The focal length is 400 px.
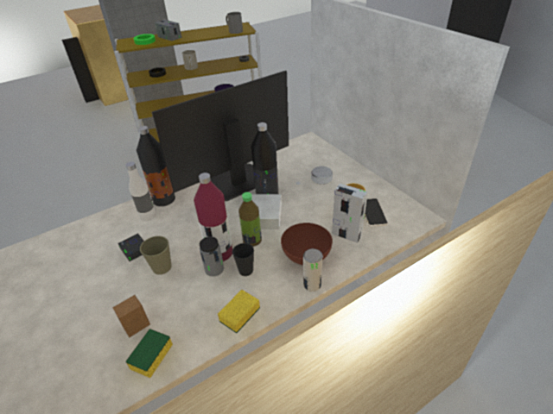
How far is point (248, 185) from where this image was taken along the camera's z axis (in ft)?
5.146

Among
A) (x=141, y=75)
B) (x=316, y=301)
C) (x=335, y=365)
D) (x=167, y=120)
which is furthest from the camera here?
(x=141, y=75)

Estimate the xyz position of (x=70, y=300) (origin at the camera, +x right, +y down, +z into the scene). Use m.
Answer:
(-0.617, 0.280, 1.185)

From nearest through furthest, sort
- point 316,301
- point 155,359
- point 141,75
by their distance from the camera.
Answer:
1. point 155,359
2. point 316,301
3. point 141,75

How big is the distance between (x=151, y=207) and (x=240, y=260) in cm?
46.1

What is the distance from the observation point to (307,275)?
3.696ft

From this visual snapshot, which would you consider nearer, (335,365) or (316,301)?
(335,365)

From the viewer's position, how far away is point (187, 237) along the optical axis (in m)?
1.369

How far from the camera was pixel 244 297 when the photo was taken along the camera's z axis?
3.663ft

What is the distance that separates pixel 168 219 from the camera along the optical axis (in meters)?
1.447

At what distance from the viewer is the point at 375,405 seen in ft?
3.831

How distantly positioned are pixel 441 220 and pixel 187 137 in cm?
92.7

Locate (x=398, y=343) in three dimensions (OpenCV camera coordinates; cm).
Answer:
(30.2, 33.8, 97.8)

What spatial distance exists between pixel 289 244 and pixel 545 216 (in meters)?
1.926

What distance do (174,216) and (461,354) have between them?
116.4cm

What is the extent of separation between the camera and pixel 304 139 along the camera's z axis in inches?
72.27

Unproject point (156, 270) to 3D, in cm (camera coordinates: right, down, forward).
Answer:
(-37.1, 19.7, 122.8)

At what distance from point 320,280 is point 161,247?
513 millimetres

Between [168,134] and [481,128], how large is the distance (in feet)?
3.158

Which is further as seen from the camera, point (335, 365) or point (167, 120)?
point (167, 120)

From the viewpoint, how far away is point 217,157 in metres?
1.475

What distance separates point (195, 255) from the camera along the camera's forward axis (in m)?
1.302

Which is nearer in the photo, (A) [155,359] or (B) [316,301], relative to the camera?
(A) [155,359]
